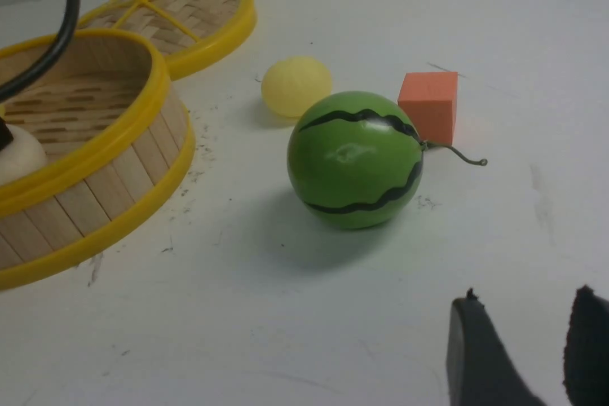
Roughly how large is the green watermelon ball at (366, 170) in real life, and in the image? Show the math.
True size ≈ 7.3 cm
Edge pixels: (307, 111), (403, 207)
Size in the image = sqrt((403 - 307)^2 + (207 - 111)^2) = 136 px
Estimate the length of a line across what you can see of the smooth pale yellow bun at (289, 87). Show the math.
True size ≈ 5.3 cm
Edge pixels: (267, 105), (322, 64)
Size in the image = sqrt((322 - 267)^2 + (105 - 64)^2) = 69 px
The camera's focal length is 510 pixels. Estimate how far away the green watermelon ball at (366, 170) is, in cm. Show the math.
Distance from the camera = focal length * true size / size in the image = 510 * 7.3 / 136 = 27.4 cm
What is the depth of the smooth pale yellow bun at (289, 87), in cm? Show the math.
Distance from the camera = focal length * true size / size in the image = 510 * 5.3 / 69 = 39.2 cm
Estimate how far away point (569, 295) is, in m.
0.25
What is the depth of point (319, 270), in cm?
28.6
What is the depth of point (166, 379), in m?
0.25
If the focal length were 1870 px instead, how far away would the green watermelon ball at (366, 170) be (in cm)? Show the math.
Distance from the camera = focal length * true size / size in the image = 1870 * 7.3 / 136 = 100.4 cm
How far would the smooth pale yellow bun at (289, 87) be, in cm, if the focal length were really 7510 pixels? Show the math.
Distance from the camera = focal length * true size / size in the image = 7510 * 5.3 / 69 = 576.9 cm
